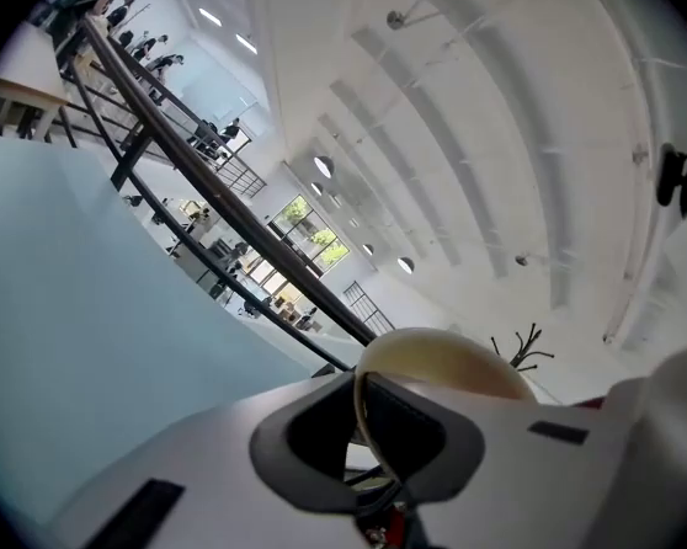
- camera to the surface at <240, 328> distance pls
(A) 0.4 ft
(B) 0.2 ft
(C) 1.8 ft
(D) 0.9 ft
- (C)
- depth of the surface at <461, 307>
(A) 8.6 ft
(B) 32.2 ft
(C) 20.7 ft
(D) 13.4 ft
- (D)
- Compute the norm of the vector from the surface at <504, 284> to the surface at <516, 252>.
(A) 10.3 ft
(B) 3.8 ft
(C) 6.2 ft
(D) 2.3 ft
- (B)
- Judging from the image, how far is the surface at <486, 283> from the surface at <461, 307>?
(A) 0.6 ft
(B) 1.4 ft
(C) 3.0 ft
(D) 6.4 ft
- (C)
